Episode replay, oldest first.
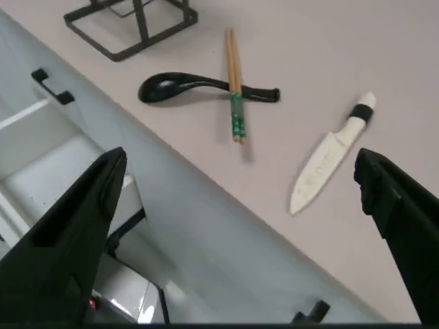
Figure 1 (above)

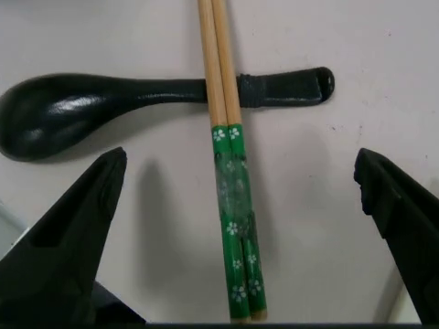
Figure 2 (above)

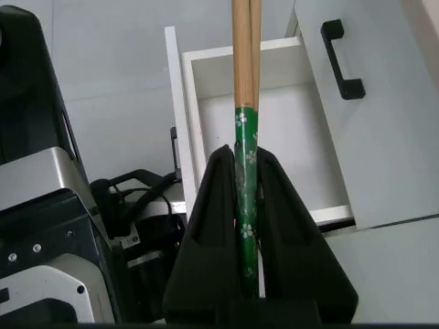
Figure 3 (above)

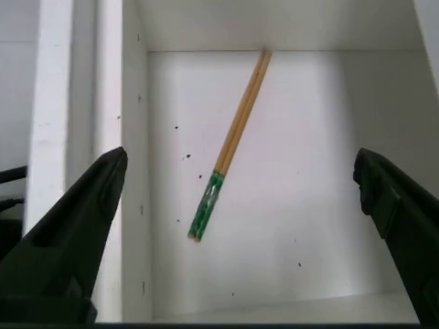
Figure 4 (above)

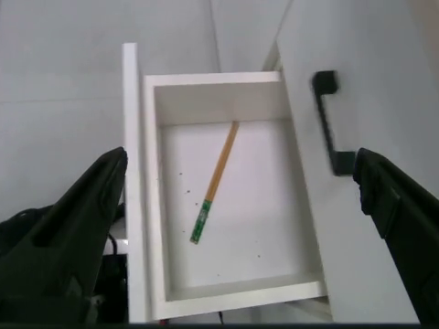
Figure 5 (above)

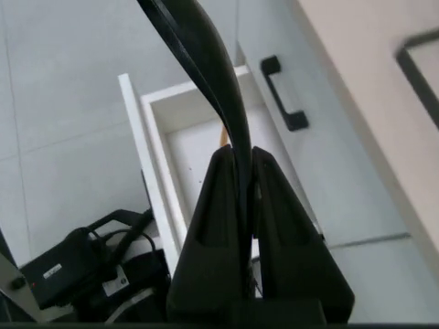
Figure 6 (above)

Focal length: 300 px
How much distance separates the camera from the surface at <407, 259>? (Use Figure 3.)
11.6 inches

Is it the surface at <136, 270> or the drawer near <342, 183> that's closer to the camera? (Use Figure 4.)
the surface at <136, 270>

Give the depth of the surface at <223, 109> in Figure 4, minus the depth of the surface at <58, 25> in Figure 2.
6.8 inches

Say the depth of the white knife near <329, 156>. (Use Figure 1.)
12.1 inches

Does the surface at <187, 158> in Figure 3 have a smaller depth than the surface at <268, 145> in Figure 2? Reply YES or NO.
NO

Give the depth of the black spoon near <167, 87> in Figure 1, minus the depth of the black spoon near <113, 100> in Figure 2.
8.3 inches

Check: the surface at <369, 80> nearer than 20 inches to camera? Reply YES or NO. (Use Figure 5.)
YES

